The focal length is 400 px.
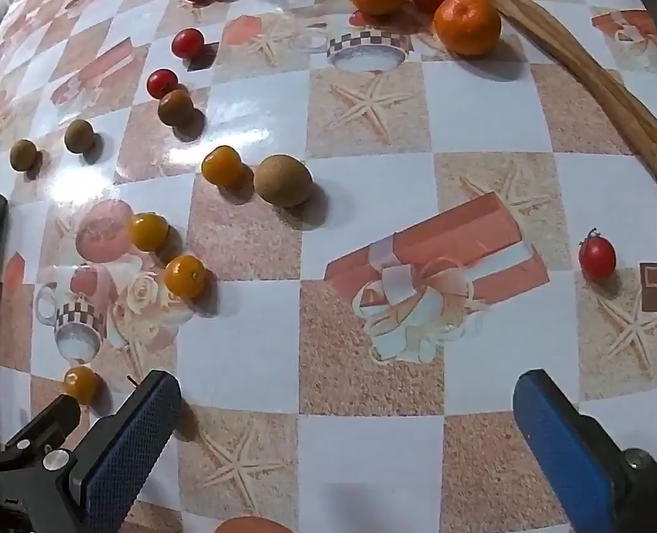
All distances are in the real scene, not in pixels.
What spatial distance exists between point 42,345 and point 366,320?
8.55 inches

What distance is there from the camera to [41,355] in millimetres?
215

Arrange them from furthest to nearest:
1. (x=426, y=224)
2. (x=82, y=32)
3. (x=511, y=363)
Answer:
1. (x=82, y=32)
2. (x=426, y=224)
3. (x=511, y=363)

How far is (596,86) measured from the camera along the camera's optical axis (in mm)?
172

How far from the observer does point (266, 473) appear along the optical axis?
17.3 centimetres

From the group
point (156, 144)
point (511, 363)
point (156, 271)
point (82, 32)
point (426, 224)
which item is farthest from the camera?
point (82, 32)

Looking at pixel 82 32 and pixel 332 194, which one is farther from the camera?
pixel 82 32

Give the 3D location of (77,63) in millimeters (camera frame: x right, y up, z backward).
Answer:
(-234, 185, -277)

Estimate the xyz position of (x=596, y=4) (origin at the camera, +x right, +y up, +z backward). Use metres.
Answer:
(0.193, 0.192, -0.192)

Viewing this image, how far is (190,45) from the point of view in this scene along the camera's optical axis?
22.8 cm

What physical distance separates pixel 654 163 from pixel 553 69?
83 mm

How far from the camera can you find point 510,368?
0.535ft

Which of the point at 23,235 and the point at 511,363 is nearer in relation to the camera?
the point at 511,363

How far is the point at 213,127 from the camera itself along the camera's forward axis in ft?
0.73

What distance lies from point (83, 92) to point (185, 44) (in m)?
0.11

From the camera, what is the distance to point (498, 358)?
0.17m

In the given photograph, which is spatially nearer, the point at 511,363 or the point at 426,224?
the point at 511,363

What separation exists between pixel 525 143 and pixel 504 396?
129mm

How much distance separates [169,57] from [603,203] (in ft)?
0.98

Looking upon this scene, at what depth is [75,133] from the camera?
22.7 centimetres

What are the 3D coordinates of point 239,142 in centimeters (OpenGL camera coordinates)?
(-5.1, 7.1, -21.6)

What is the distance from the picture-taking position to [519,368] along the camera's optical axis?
162mm

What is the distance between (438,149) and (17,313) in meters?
0.30
